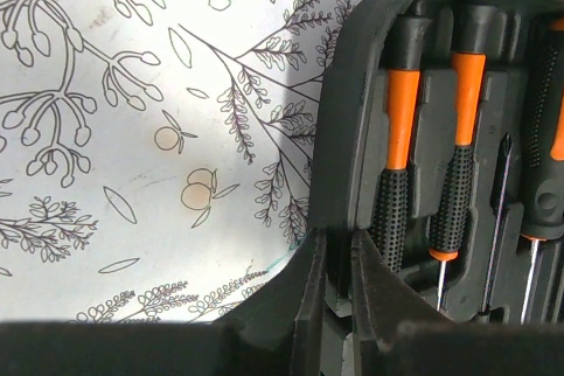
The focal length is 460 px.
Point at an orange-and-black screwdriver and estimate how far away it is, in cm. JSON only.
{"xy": [474, 20], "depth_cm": 14.9}
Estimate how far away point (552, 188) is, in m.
0.200
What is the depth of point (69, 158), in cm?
11.7
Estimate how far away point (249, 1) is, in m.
0.132
